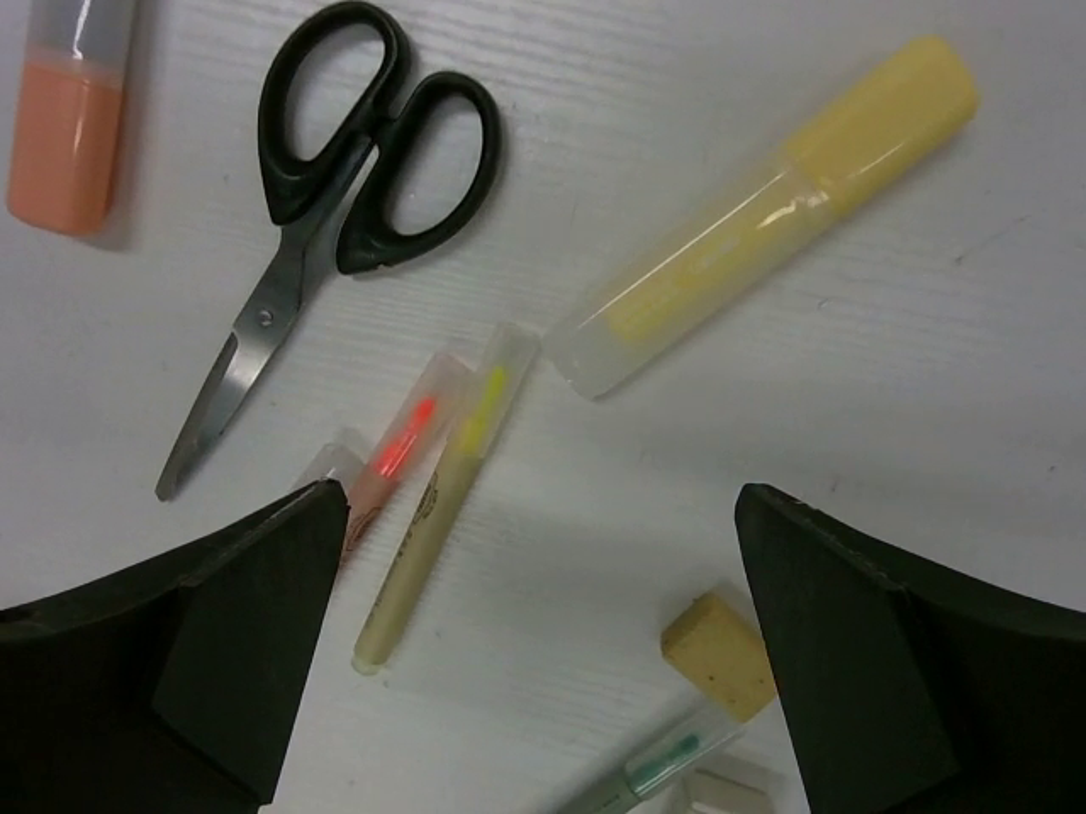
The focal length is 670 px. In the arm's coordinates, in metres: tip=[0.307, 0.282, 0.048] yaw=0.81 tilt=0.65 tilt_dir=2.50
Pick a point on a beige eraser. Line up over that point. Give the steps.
Beige eraser: at (723, 648)
Spot straight below the gripper: (554, 444)
Gap right in the image: about 0.050 m
Gap up in the image: about -0.056 m
Image right, in the arm's axes = (cos(yaw), sin(yaw)) = (cos(0.81), sin(0.81)) = (0.689, 0.724)
Image up, in the arm's axes = (-sin(yaw), cos(yaw)) = (-0.724, 0.689)
Move = gap right * image right + gap up * image up = 0.050 * (0.689, 0.724) + (-0.056) * (-0.724, 0.689) = (0.075, -0.002) m
Target = tip + move = (0.307, 0.282) + (0.075, -0.002) = (0.382, 0.280) m
Distance to move = sqrt(0.075^2 + (-0.002)^2) = 0.075 m
Lined up to begin with (within 0.02 m)? 0.075 >= 0.02, so no
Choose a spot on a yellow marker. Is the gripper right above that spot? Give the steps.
Yellow marker: at (781, 214)
Spot straight below the gripper: (554, 444)
Gap right in the image: about 0.058 m
Gap up in the image: about 0.062 m
Image right, in the arm's axes = (cos(yaw), sin(yaw)) = (cos(0.81), sin(0.81)) = (0.689, 0.724)
Image up, in the arm's axes = (-sin(yaw), cos(yaw)) = (-0.724, 0.689)
Move = gap right * image right + gap up * image up = 0.058 * (0.689, 0.724) + 0.062 * (-0.724, 0.689) = (-0.005, 0.085) m
Target = tip + move = (0.307, 0.282) + (-0.005, 0.085) = (0.302, 0.367) m
Distance to move = sqrt((-0.005)^2 + 0.085^2) = 0.085 m
Lined up (within 0.02 m)? 0.085 >= 0.02, so no
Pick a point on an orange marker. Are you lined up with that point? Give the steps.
Orange marker: at (68, 111)
Spot straight below the gripper: (554, 444)
Gap right in the image: about -0.123 m
Gap up in the image: about 0.091 m
Image right, in the arm's axes = (cos(yaw), sin(yaw)) = (cos(0.81), sin(0.81)) = (0.689, 0.724)
Image up, in the arm's axes = (-sin(yaw), cos(yaw)) = (-0.724, 0.689)
Move = gap right * image right + gap up * image up = -0.123 * (0.689, 0.724) + 0.091 * (-0.724, 0.689) = (-0.151, -0.026) m
Target = tip + move = (0.307, 0.282) + (-0.151, -0.026) = (0.156, 0.256) m
Distance to move = sqrt((-0.151)^2 + (-0.026)^2) = 0.153 m
Lined up (within 0.02 m)? 0.153 >= 0.02, so no
